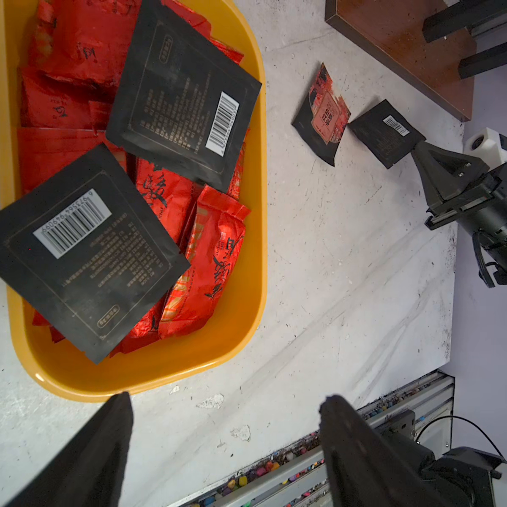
Would a gripper starting at the right edge of the image have more or less risk of hitting the flat black barcoded sachet near (77, 250) than one at the left edge?
less
If this photo were mirrored horizontally, on which side of the flat black barcoded sachet near (77, 250) would the gripper appear, right or left?
left
